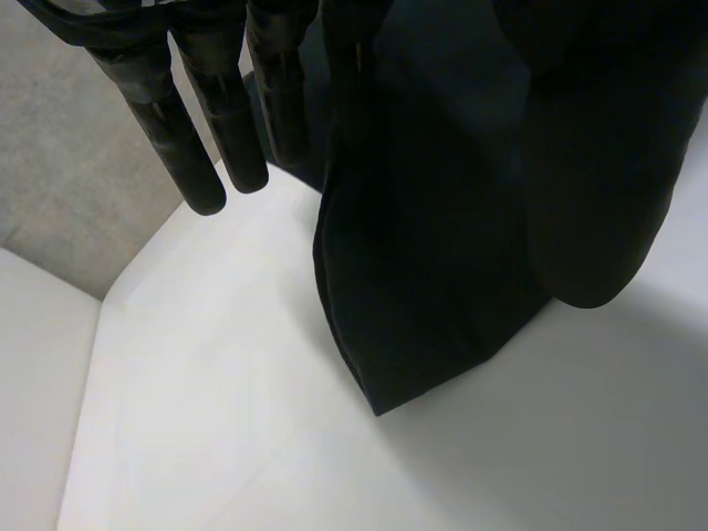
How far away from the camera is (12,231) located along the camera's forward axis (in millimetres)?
577

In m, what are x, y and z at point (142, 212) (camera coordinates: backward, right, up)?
(-0.633, -0.312, 0.083)

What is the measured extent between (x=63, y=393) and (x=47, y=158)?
32.0 cm

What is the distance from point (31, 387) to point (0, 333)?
77 mm

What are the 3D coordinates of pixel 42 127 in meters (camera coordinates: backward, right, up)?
(-0.551, -0.400, 0.181)

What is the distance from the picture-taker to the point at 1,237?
574mm

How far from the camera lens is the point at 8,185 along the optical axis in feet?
1.829

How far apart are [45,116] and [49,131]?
1.8cm

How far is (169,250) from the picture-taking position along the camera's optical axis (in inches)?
21.19

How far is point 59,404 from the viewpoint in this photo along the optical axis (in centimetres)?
41.8

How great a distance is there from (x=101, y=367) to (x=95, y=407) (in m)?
0.066

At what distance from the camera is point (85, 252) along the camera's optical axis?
2.039 ft

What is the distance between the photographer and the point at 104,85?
56.1 cm

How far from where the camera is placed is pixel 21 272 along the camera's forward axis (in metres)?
0.550
